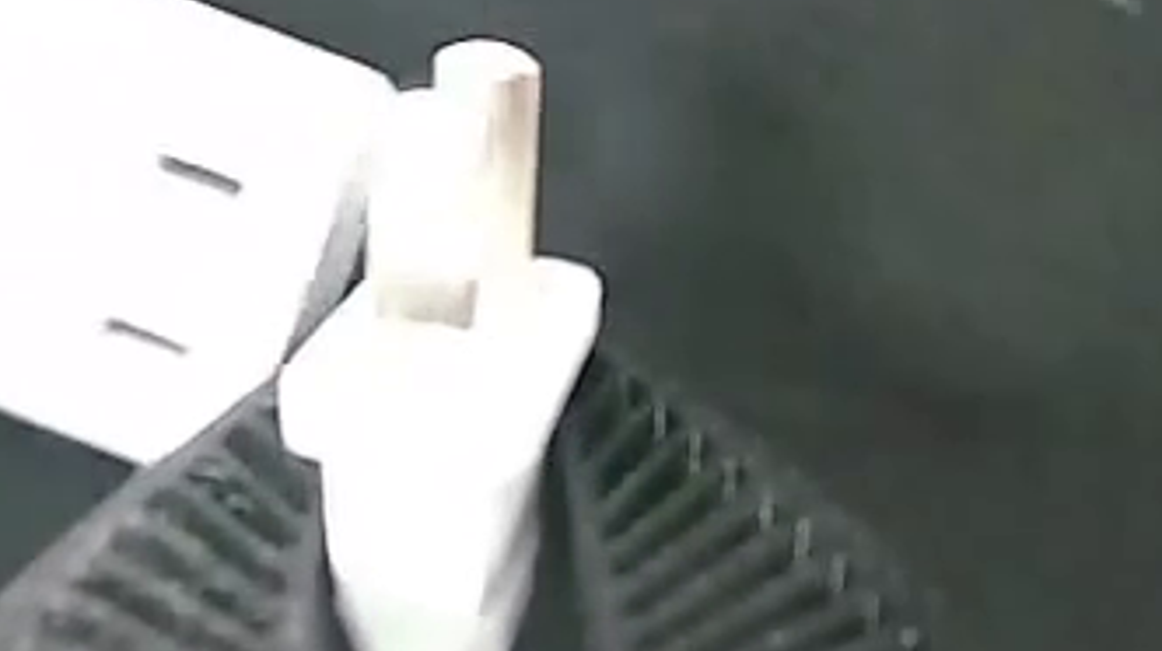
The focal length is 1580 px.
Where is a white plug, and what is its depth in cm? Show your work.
Position in the image: (428, 393)
Opposite edges: (286, 432), (535, 489)
Size in pixels = √((535 − 286)² + (489 − 432)²) = 255 px
Physical size ≈ 1.8 cm
Depth = focal length × physical size / size in pixels = 1580 × 1.8 / 255 = 11.2 cm
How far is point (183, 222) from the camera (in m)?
0.119
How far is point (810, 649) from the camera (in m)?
0.091
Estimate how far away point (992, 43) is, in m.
0.129
